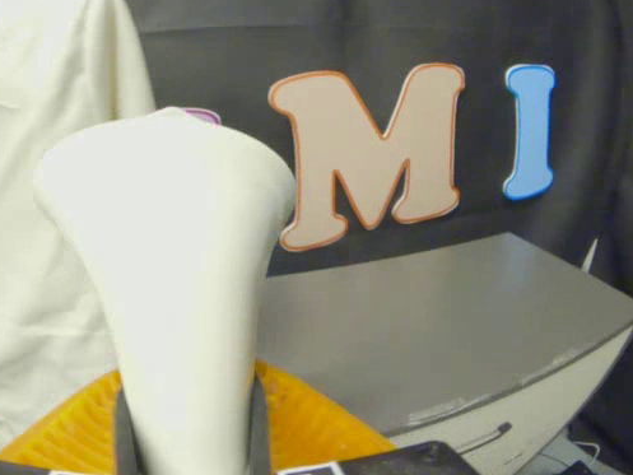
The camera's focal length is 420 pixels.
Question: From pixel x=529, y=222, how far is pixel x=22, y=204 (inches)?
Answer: 35.3 inches

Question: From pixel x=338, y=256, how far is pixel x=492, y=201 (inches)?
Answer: 13.2 inches

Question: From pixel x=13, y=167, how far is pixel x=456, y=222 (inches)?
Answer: 28.1 inches

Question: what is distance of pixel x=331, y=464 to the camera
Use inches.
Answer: Maybe 3.1 inches.

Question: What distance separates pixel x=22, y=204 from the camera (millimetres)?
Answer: Roughly 200 millimetres from the viewpoint.

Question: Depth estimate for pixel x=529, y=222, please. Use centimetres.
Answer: Looks like 82.6 centimetres.

